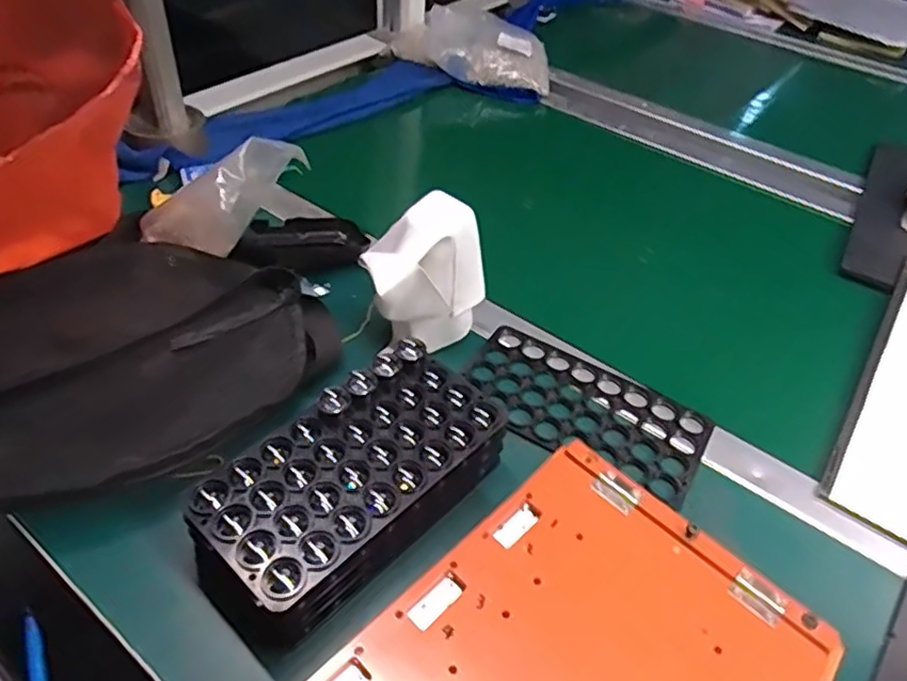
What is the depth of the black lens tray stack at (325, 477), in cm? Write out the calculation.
Opposite edges: (207, 598), (462, 378)
True size ~ 21.9 cm
Size in pixels = sqrt((462 - 207)**2 + (598 - 378)**2) = 337 px
Focal length ~ 660 px
Depth = focal length * true size / size in pixels = 660 * 21.9 / 337 = 42.9 cm
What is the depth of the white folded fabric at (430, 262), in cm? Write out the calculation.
Opposite edges: (433, 190), (433, 352)
True size ~ 13.3 cm
Size in pixels = 352 - 190 = 162 px
Depth = focal length * true size / size in pixels = 660 * 13.3 / 162 = 54.2 cm
